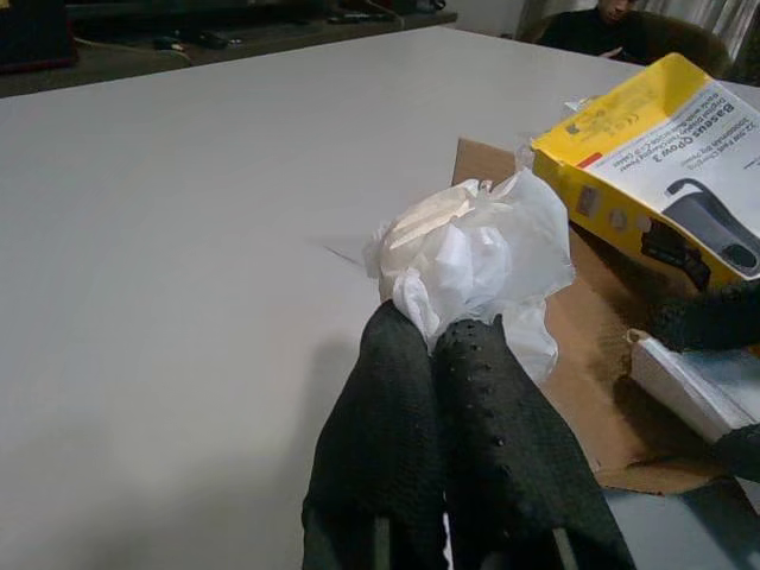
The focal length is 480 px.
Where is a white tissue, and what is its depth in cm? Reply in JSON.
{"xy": [470, 254], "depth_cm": 9.5}
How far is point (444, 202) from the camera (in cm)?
11.4
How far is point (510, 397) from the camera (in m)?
0.065
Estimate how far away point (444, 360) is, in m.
0.076
